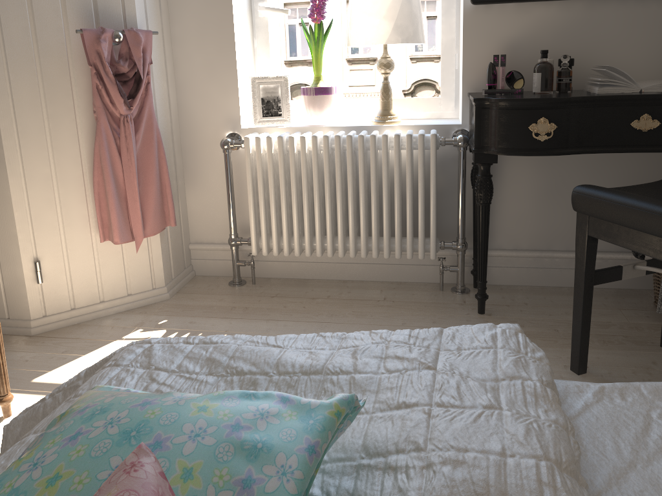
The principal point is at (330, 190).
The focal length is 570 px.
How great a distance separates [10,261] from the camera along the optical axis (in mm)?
2107

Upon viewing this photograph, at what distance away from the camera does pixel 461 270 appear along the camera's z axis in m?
2.37

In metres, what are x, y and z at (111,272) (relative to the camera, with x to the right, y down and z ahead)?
(-0.88, 0.33, 2.29)

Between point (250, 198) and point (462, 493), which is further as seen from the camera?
point (250, 198)

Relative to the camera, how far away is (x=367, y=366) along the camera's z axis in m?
0.81

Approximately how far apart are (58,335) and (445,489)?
6.43ft

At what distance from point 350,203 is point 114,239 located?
0.93 metres

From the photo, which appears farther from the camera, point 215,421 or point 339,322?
point 339,322

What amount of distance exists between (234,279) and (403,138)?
38.8 inches

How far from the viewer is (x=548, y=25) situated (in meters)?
2.21

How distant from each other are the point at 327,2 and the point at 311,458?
92.2 inches

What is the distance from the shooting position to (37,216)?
211 cm

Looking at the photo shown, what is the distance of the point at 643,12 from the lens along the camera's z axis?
84.4 inches

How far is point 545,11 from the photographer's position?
2202mm

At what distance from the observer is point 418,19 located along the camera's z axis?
231 centimetres

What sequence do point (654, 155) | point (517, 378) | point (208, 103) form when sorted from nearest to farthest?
1. point (517, 378)
2. point (654, 155)
3. point (208, 103)

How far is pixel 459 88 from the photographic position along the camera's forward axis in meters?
2.57

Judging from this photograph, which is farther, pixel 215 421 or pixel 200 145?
pixel 200 145

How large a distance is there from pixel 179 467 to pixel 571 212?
219 cm

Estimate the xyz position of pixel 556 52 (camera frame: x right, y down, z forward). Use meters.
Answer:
(0.88, -0.54, 2.23)

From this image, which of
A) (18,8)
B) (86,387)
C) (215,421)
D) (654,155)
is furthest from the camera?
(654,155)

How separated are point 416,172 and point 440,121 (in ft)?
0.83

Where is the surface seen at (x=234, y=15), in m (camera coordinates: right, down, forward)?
(-0.41, -0.75, 2.43)
